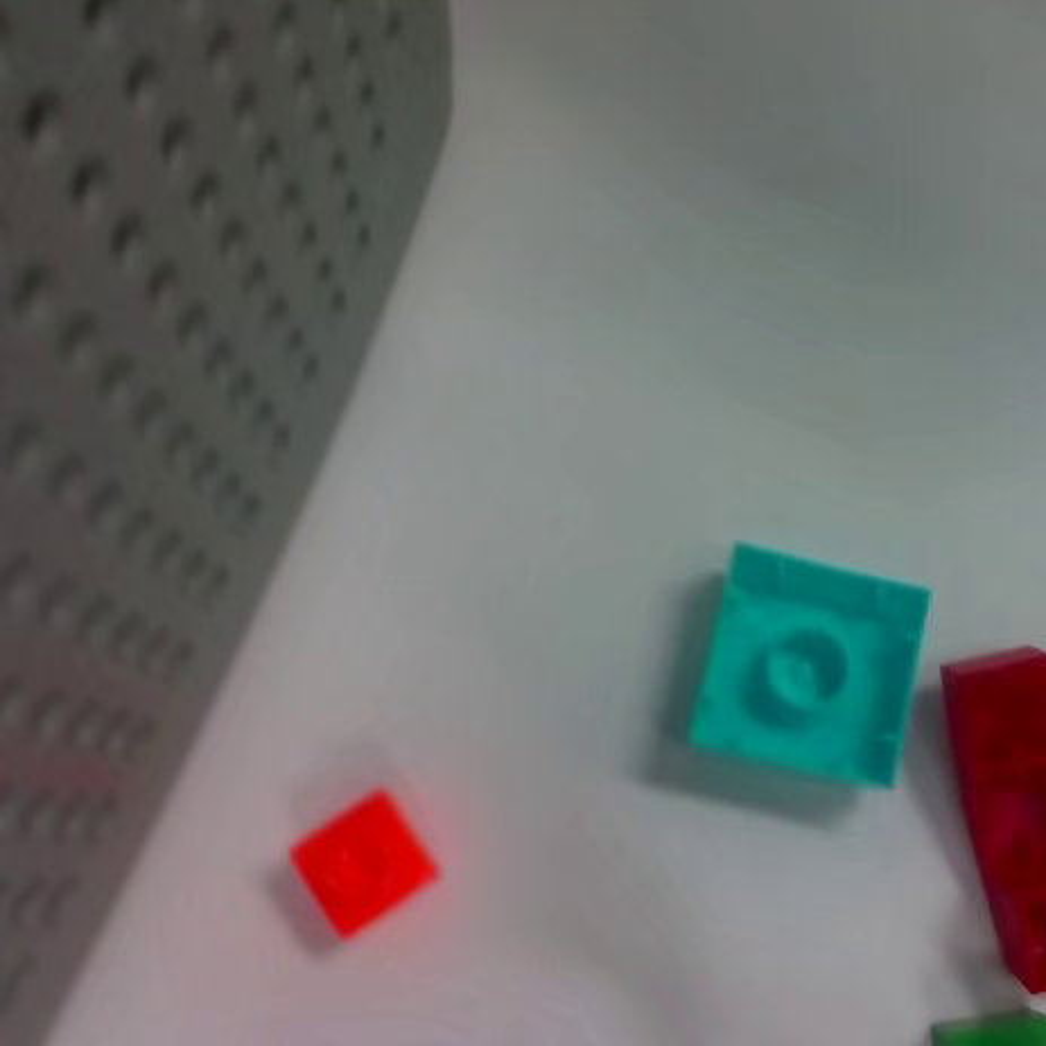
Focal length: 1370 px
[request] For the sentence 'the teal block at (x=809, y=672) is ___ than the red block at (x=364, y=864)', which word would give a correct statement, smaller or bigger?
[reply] Bigger.
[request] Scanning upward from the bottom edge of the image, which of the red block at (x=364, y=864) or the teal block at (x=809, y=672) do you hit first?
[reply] The red block.
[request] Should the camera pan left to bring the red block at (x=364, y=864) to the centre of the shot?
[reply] Yes.
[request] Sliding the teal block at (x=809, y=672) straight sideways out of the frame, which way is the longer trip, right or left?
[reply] Left.
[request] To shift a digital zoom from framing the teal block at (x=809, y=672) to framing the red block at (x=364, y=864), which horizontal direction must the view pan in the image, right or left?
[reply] Left.
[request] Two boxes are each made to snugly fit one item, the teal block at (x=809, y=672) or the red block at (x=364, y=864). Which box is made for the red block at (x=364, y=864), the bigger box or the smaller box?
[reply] The smaller box.
